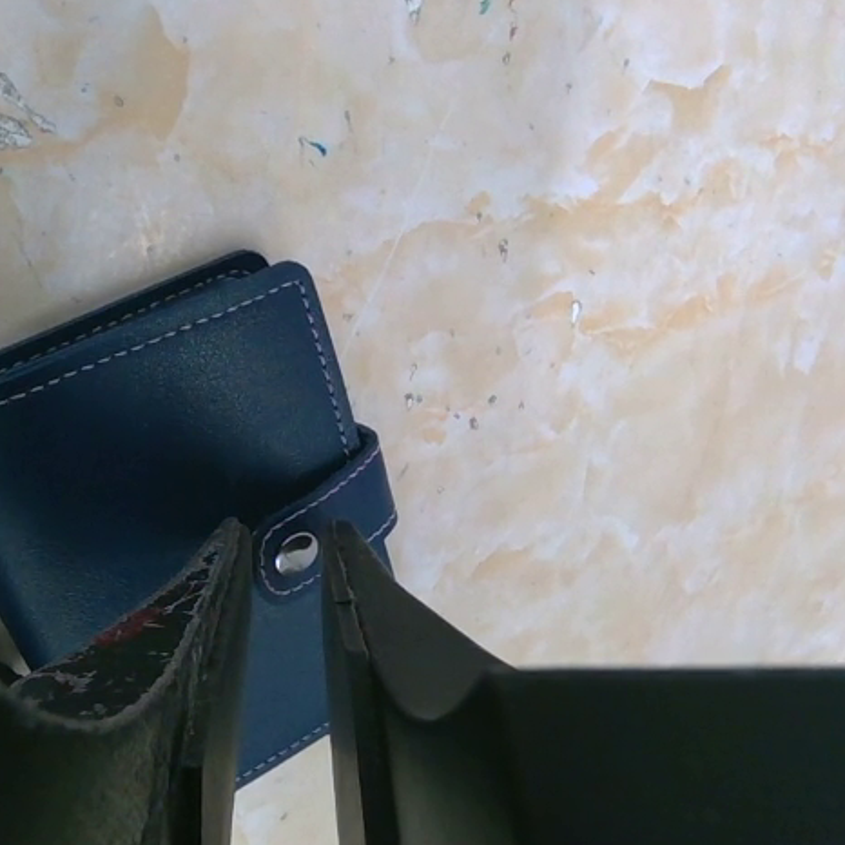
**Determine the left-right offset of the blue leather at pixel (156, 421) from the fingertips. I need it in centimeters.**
2.3 cm to the left

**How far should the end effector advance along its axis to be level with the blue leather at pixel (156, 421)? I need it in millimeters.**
11 mm

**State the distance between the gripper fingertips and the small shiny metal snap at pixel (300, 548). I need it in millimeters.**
10 mm

